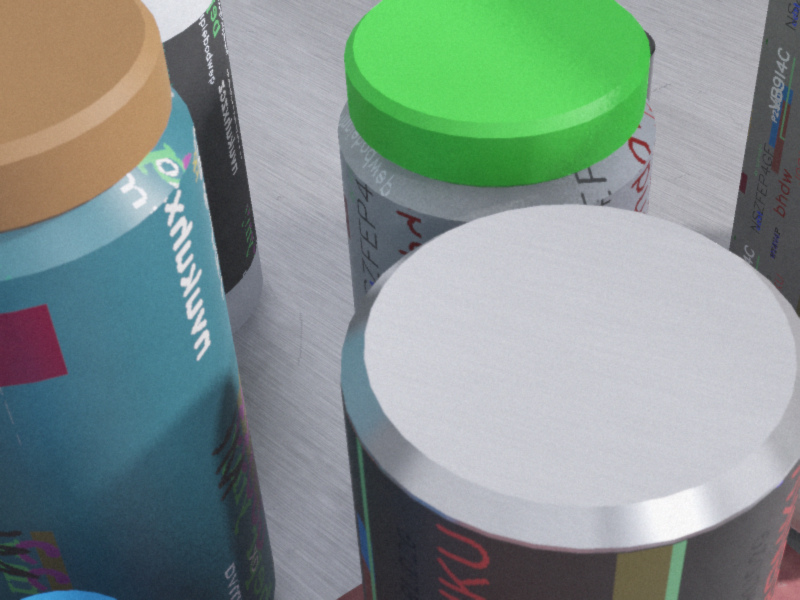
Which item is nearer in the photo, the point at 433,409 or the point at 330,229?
the point at 433,409

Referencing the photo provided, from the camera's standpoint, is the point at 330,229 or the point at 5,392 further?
the point at 330,229

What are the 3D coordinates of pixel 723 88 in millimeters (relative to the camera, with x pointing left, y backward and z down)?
(-109, -447, -71)

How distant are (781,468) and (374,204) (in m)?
0.11

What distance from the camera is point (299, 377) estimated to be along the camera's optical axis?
357 mm

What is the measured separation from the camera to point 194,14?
0.31 m

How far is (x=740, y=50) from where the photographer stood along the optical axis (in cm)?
46.3

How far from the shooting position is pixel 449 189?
0.26m

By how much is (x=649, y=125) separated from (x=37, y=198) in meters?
0.13

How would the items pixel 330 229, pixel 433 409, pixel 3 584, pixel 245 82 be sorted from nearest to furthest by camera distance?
pixel 433 409 < pixel 3 584 < pixel 330 229 < pixel 245 82

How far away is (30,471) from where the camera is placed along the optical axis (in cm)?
22.2

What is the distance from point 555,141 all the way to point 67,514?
110 mm

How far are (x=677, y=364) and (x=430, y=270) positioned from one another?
44 millimetres

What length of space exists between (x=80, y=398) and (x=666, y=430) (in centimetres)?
9.3

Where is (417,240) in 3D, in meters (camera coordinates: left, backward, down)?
(-0.003, -0.263, -0.012)

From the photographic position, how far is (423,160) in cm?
25.2

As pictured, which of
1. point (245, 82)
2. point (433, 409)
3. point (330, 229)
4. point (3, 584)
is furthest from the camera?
point (245, 82)

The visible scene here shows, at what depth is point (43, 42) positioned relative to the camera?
0.670 feet

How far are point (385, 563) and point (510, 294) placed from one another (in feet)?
0.15

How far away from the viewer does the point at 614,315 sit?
209 mm

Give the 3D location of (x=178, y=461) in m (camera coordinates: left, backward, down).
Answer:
(0.039, -0.237, 0.029)

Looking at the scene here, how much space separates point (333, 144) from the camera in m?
0.43

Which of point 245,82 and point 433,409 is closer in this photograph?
point 433,409
